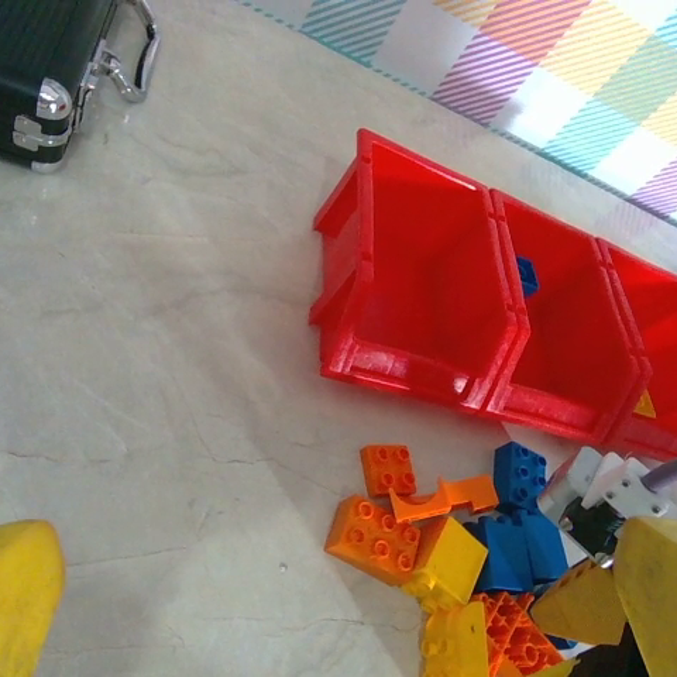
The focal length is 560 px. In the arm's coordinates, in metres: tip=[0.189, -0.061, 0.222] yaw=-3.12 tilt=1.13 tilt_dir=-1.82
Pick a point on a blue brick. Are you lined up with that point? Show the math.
Blue brick: pixel (505, 570)
Where the gripper would land, going straight down: (113, 656)
Error right in the picture ≈ 0.208 m
Error up in the picture ≈ 0.049 m
Picture right, in the arm's axes = (cos(yaw), sin(yaw)) = (cos(-3.12), sin(-3.12)) = (-1.000, -0.022)
Picture up, in the arm's axes = (-sin(yaw), cos(yaw)) = (0.022, -1.000)
Move = error right * picture right + error up * picture up = 0.208 * (-1.000, -0.022) + 0.049 * (0.022, -1.000) = (-0.207, -0.054) m
New position = tip + move = (0.189, -0.061) + (-0.207, -0.054) = (-0.018, -0.115) m
Distance to move = sqrt((-0.207)^2 + (-0.054)^2) = 0.214 m
Lined up (within 0.02 m)? 0.214 >= 0.02, so no
